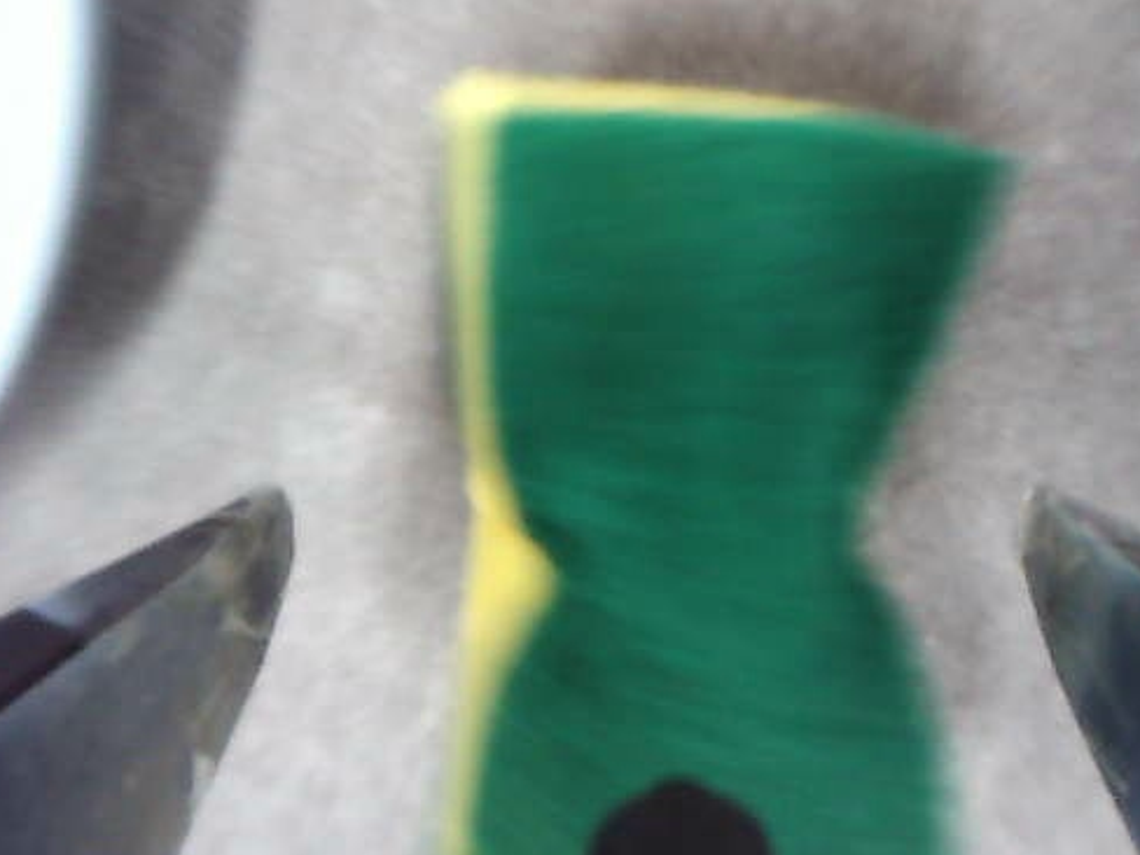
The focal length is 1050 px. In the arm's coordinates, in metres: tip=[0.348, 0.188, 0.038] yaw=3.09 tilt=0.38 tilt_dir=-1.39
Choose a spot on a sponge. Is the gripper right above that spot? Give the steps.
Sponge: at (692, 501)
Spot straight below the gripper: (662, 513)
Gap right in the picture ≈ 0.004 m
Gap up in the picture ≈ 0.002 m
Picture right, in the arm's axes = (cos(yaw), sin(yaw)) = (cos(3.09), sin(3.09)) = (-0.999, 0.052)
Picture up, in the arm's axes = (-sin(yaw), cos(yaw)) = (-0.052, -0.999)
Move = gap right × picture right + gap up × picture up = 0.004 × (-0.999, 0.052) + 0.002 × (-0.052, -0.999) = (-0.004, -0.002) m
Target = tip + move = (0.348, 0.188) + (-0.004, -0.002) = (0.344, 0.186) m
Distance to move = √((-0.004)² + (-0.002)²) = 0.004 m
Lined up (within 0.02 m)? 0.004 < 0.02, so yes
